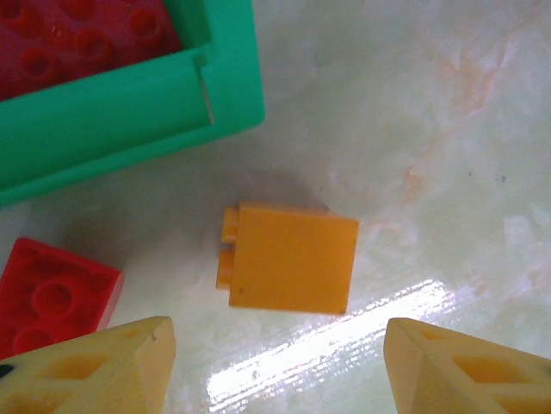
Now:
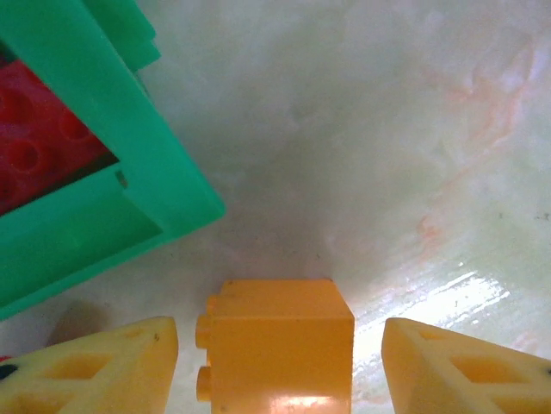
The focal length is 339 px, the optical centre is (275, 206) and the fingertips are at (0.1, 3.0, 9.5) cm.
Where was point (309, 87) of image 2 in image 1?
[330, 42]
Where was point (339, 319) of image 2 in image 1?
[348, 221]
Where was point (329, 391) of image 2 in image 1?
[333, 284]
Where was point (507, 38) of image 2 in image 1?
[489, 29]
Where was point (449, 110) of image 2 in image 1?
[440, 81]
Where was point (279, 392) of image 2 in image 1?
[291, 280]
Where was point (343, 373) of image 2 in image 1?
[346, 269]
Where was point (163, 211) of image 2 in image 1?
[224, 99]
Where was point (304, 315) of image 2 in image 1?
[319, 215]
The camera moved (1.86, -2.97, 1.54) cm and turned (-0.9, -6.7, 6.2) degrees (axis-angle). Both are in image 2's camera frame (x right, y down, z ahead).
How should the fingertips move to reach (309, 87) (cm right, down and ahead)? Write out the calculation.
Match in image 1: (330, 42)
Lens distortion: small
Without the rotation = (330, 42) rotated by (0.9, 6.7, -6.2) degrees = (353, 24)
Parallax in y = 24 - 87 = -63 px
Pixels from centre = 24 - 206 = -182 px
Depth = (focal length * move down - pixels from centre * move ahead) / parallax = (339 * (-2.97) - (-182) * 1.54) / (-63) = (-1006.83 - (-280.28)) / (-63) = -726.55 / (-63) = 11.5 cm
Right of the camera = (x - centre x) * depth / focal length = (309 - 275) * 11.5 / 339 = 1.2 cm
Down from the camera = (y - centre y) * depth / focal length = (87 - 206) * 11.5 / 339 = -4.0 cm
From the fingertips = (right, down, depth) - fingertips = (1.2, -4.0, 11.5) - (0.1, 3.0, 9.5) = (1.1, -7.0, 2.0) cm
Between the fingers? no
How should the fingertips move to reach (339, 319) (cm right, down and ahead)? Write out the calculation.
Match in image 1: (348, 221)
Lens distortion: small
Without the rotation = (348, 221) rotated by (0.9, 6.7, -6.2) degrees = (392, 206)
Parallax in y = 206 - 319 = -113 px
Pixels from centre = 206 - 206 = 0 px
Depth = (focal length * move down - pixels from centre * move ahead) / parallax = (339 * (-2.97) - 0 * 1.54) / (-113) = (-1006.83 - 0) / (-113) = -1006.83 / (-113) = 8.9 cm
Right of the camera = (x - centre x) * depth / focal length = (339 - 275) * 8.9 / 339 = 1.7 cm
Down from the camera = (y - centre y) * depth / focal length = (319 - 206) * 8.9 / 339 = 3.0 cm
From the fingertips = (right, down, depth) - fingertips = (1.7, 3.0, 8.9) - (0.1, 3.0, 9.5) = (1.6, 0.0, -0.6) cm
Between the fingers? yes
